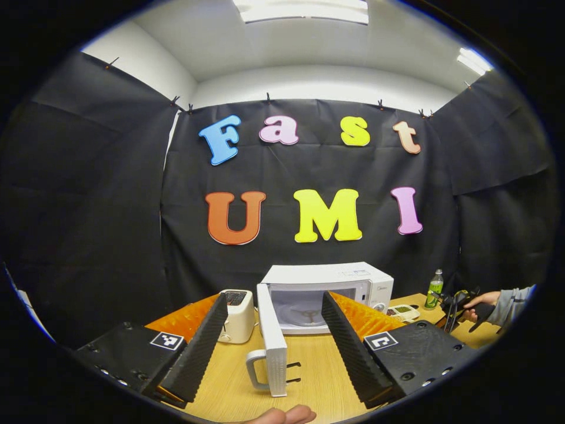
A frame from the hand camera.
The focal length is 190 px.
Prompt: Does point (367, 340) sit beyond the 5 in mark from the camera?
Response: No.

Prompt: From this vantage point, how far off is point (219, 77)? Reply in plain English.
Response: Point (219, 77) sits 136.6 cm from the camera.

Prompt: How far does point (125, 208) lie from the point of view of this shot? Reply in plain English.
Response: Looking through the camera, point (125, 208) is about 59.5 cm away.

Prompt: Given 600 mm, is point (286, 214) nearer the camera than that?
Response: No.

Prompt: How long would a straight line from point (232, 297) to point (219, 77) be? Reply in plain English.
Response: The estimated distance from point (219, 77) to point (232, 297) is 210.6 cm.

